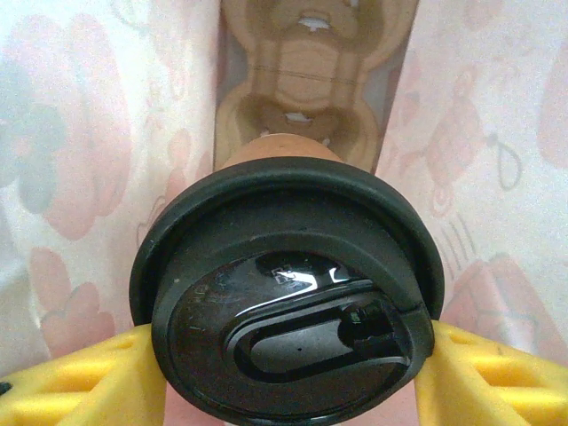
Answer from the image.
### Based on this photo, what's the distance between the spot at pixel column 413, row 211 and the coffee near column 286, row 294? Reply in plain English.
Looks like 1.5 inches.

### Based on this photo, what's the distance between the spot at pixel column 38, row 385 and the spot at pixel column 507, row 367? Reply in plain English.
Looks like 3.7 inches.

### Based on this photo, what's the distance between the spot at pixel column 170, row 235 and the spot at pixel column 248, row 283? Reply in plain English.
Looks like 0.9 inches.

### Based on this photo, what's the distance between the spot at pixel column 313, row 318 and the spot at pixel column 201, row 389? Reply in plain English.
Looks like 1.4 inches.

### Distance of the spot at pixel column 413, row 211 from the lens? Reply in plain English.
3.4 inches or so.

